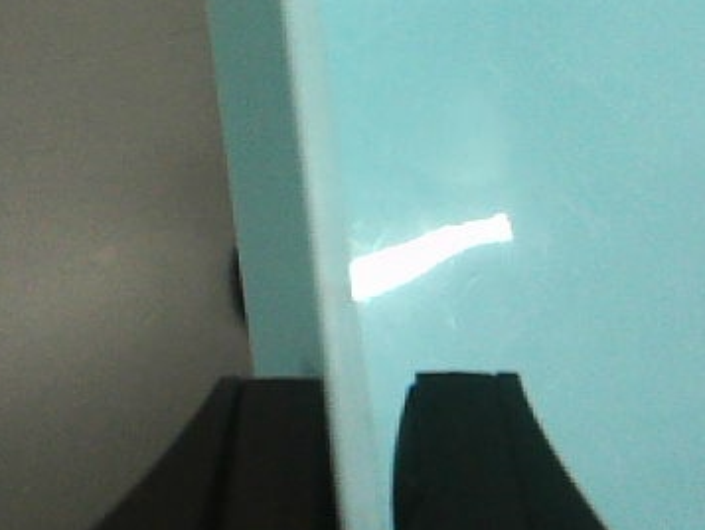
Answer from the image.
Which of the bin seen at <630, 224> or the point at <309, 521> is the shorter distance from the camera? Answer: the point at <309, 521>
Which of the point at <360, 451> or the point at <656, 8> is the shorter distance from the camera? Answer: the point at <360, 451>
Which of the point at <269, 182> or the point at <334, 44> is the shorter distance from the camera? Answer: the point at <269, 182>
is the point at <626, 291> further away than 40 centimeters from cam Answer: no
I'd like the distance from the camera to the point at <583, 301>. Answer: 21 centimeters
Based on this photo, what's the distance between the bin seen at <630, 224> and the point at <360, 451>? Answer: 14 centimeters
